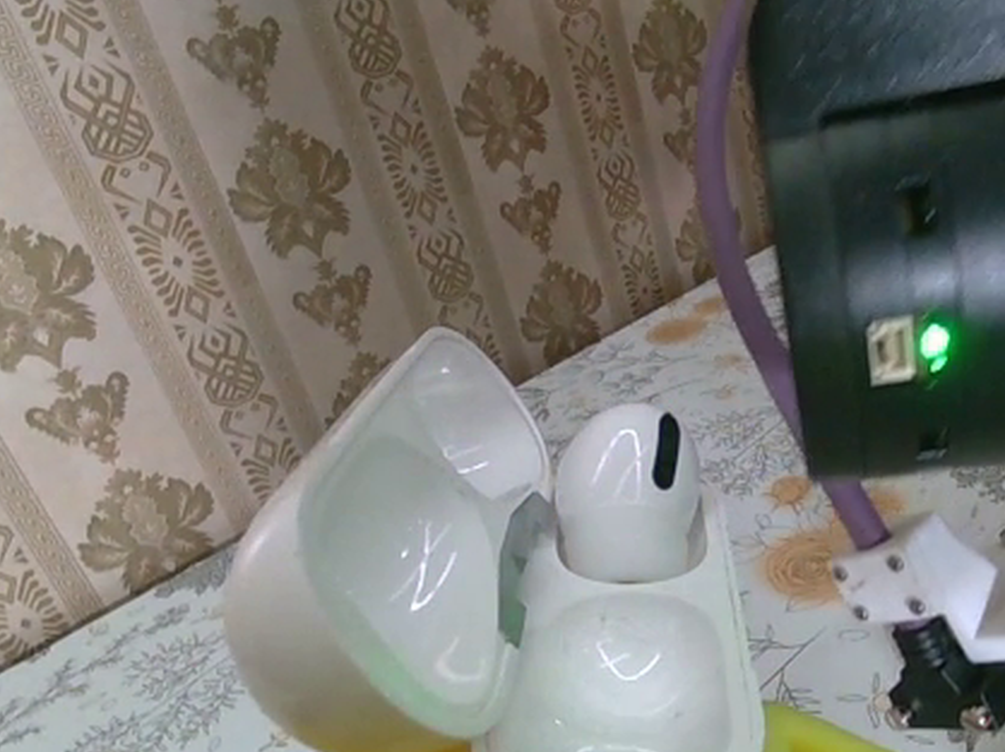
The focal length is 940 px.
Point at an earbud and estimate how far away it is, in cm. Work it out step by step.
Pixel: (626, 491)
Endpoints: (556, 493), (698, 493)
Span in the image = 698 - 556 = 142 px
Physical span ≈ 1.4 cm
Depth = focal length × physical span / span in the image = 940 × 1.4 / 142 = 9.3 cm
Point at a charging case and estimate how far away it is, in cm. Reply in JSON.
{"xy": [405, 611], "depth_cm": 6.3}
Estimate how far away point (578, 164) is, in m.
0.61
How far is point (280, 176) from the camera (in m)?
0.50
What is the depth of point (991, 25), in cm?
9.1
